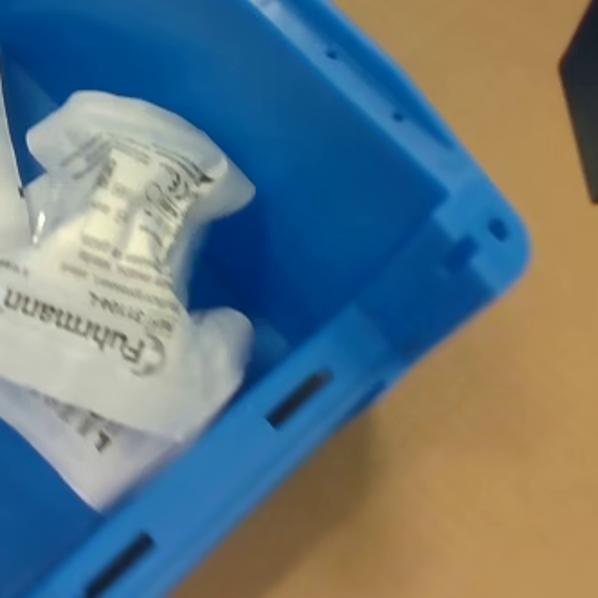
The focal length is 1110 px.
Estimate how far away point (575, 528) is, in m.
0.309
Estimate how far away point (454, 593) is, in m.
0.299
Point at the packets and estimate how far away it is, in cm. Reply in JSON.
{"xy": [87, 278], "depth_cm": 29.7}
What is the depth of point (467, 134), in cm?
39.3
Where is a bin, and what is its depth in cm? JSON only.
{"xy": [413, 172], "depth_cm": 24.0}
